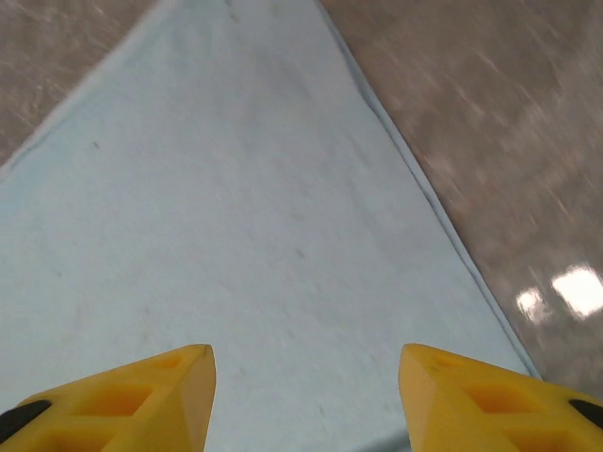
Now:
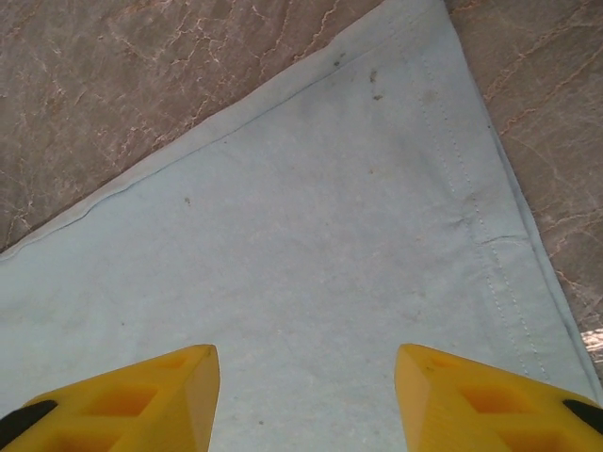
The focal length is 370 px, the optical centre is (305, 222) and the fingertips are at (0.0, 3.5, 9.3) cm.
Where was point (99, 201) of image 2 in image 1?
[19, 158]
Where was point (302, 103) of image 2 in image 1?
[175, 34]
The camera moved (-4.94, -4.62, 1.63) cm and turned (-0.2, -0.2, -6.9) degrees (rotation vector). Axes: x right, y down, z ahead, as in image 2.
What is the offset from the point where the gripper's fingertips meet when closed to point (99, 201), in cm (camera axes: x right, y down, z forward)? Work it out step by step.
Same point in image 1: (19, 158)
Lens distortion: small
Corrected for the turn = (19, 158) rotated by (0.2, 0.2, 6.9) degrees = (31, 123)
Disparity in y = 123 - 201 = -78 px
Pixels from centre = 123 - 222 = -99 px
Depth = (focal length * move down - pixels from centre * move ahead) / disparity = (370 * (-4.62) - (-99) * 1.63) / (-78) = (-1709.4 - (-161.37)) / (-78) = -1548.03 / (-78) = 19.8 cm
Right of the camera = (x - centre x) * depth / focal length = (99 - 305) * 19.8 / 370 = -11.0 cm
Down from the camera = (y - centre y) * depth / focal length = (201 - 222) * 19.8 / 370 = -1.1 cm
From the fingertips = (right, down, depth) - fingertips = (-11.0, -1.1, 19.8) - (0.0, 3.5, 9.3) = (-11.0, -4.6, 10.5) cm
Would the fingertips close on that exact spot? no
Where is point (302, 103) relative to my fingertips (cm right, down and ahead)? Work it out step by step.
Same point in image 1: (175, 34)
Lens distortion: small
Corrected for the turn = (175, 34) rotated by (0.2, 0.2, 6.9) degrees = (200, 18)
Disparity in x = 200 - 302 = -102 px
Pixels from centre = 200 - 305 = -105 px
Depth = (focal length * move right - pixels from centre * move ahead) / disparity = (370 * (-4.94) - (-105) * 1.63) / (-102) = (-1827.8 - (-171.15)) / (-102) = -1656.65 / (-102) = 16.2 cm
Right of the camera = (x - centre x) * depth / focal length = (302 - 305) * 16.2 / 370 = -0.1 cm
Down from the camera = (y - centre y) * depth / focal length = (103 - 222) * 16.2 / 370 = -5.2 cm
From the fingertips = (right, down, depth) - fingertips = (-0.1, -5.2, 16.2) - (0.0, 3.5, 9.3) = (-0.1, -8.7, 6.9) cm
Would the fingertips close on that exact spot? no
